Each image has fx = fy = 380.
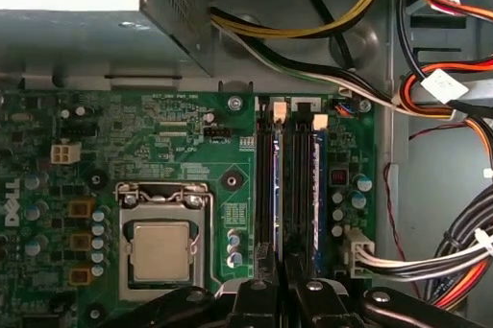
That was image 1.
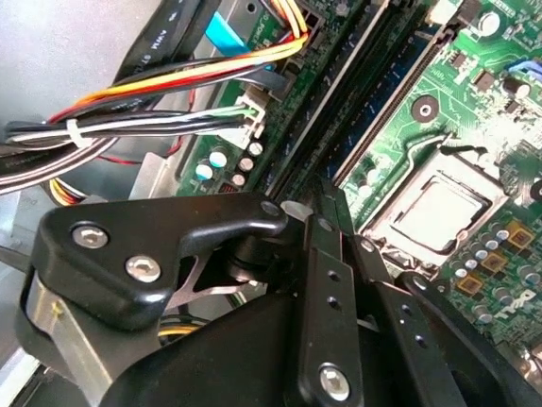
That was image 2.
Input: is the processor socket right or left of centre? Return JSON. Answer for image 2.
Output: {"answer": "right"}
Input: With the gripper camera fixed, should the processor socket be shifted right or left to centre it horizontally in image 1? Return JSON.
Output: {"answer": "right"}
